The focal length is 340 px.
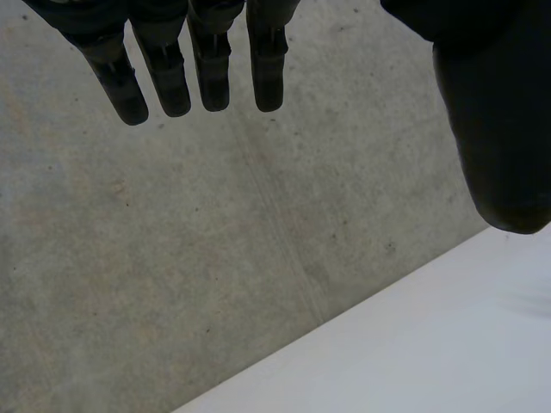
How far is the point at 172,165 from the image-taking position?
0.634 meters

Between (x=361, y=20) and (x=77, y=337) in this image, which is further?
(x=361, y=20)

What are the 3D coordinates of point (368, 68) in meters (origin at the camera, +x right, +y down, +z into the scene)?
(0.209, -0.319, 0.760)

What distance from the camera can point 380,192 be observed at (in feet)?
2.452

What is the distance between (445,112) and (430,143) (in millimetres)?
91

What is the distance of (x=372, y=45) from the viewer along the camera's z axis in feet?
2.515

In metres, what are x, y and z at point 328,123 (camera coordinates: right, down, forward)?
(0.112, -0.185, 0.725)

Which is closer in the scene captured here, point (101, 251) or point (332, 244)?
point (101, 251)

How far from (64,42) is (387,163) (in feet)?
2.220

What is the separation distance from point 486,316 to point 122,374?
1.958ft

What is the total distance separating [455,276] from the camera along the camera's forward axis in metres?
0.638

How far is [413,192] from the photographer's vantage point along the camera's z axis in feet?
2.529

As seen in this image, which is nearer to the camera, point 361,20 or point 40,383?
point 40,383

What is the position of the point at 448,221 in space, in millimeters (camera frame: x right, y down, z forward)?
(406, 29, 792)

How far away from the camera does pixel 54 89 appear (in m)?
0.588

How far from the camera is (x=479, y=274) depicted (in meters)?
0.606

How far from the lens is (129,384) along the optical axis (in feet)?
1.938

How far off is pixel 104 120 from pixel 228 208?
27.4 centimetres

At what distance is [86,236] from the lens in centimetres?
58.8

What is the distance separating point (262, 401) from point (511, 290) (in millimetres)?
419

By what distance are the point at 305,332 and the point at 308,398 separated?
0.675 ft
